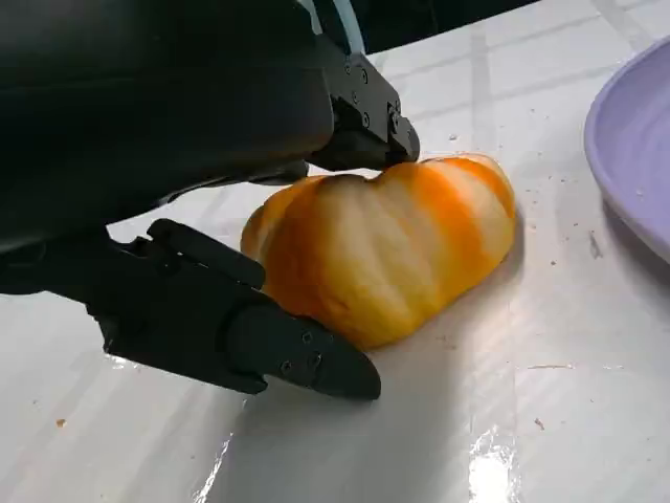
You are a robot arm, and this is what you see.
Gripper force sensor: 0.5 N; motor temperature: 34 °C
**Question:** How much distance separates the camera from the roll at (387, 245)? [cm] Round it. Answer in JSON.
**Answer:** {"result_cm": 13}

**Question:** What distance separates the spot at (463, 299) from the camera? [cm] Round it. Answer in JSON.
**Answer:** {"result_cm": 15}

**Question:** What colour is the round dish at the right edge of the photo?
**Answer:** Light purple

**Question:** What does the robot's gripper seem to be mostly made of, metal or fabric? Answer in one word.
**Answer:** Metal

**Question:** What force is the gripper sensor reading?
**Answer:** The gripper force sensor reads 0.5 N.

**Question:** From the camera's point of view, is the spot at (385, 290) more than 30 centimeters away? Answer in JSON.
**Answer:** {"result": false}

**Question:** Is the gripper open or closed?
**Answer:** The gripper is open, with its fingers apart around the bread.

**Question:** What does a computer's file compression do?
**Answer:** It makes files take up less storage space by encoding their data more efficiently.

